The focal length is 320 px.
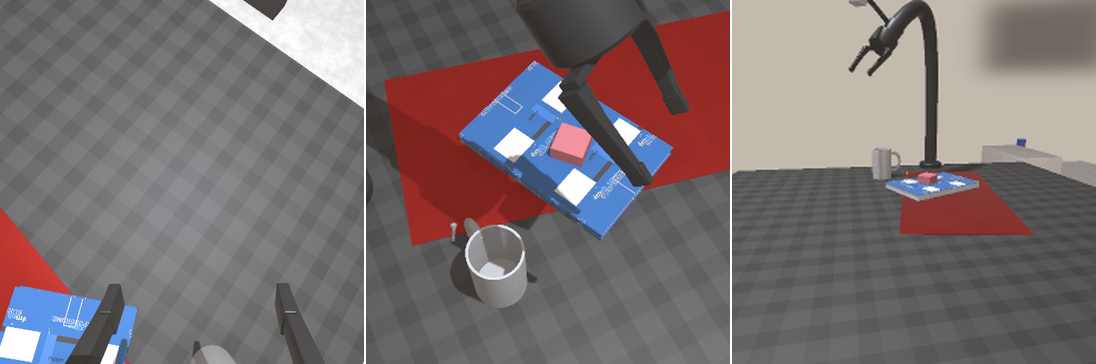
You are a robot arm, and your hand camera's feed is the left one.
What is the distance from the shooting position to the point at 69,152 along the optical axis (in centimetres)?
52.5

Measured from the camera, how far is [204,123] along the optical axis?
551 mm

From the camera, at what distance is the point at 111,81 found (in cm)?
56.1

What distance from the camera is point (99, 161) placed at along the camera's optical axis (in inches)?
20.63

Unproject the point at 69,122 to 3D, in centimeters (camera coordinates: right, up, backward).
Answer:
(-18.2, 9.8, -53.8)

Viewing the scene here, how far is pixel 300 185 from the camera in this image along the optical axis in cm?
53.3

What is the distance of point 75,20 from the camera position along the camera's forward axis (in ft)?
1.925

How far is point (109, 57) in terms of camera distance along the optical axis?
0.572 metres

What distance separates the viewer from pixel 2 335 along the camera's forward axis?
437mm

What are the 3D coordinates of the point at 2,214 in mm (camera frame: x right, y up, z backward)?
(-265, -48, -494)

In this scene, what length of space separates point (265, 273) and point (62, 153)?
14.76 inches

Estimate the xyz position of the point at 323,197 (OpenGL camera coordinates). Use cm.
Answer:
(24.3, -2.7, -52.9)

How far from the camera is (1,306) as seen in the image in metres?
0.462
